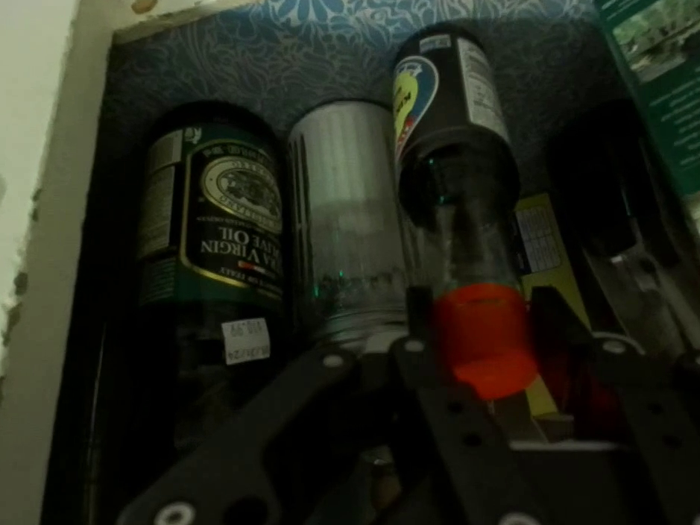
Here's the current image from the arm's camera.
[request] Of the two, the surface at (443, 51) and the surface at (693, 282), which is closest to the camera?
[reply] The surface at (443, 51)
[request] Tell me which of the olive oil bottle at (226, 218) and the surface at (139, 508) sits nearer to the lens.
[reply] The surface at (139, 508)
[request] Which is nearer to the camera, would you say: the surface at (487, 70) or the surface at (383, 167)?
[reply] The surface at (487, 70)
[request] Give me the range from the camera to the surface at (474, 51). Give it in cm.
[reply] 22.8 cm
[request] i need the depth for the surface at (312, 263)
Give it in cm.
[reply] 26.1 cm
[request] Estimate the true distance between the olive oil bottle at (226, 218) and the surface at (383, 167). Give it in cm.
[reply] 8.2 cm
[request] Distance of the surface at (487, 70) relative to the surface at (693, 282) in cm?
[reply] 16.1 cm
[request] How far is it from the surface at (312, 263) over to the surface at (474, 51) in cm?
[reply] 11.8 cm
